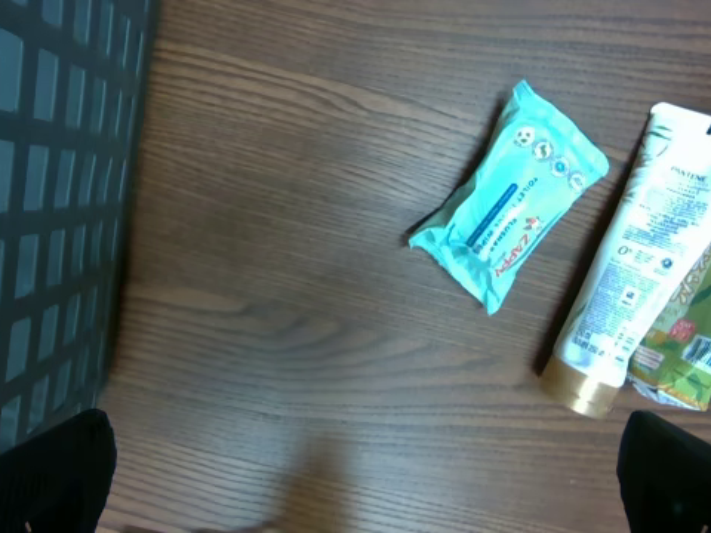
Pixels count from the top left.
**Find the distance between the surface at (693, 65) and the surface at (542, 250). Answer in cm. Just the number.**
16.0

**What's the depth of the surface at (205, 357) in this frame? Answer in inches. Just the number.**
14.0

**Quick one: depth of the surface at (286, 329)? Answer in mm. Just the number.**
353

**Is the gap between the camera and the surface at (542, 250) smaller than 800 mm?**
Yes

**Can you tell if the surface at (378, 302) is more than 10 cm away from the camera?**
Yes

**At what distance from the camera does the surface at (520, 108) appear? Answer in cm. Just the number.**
30.3

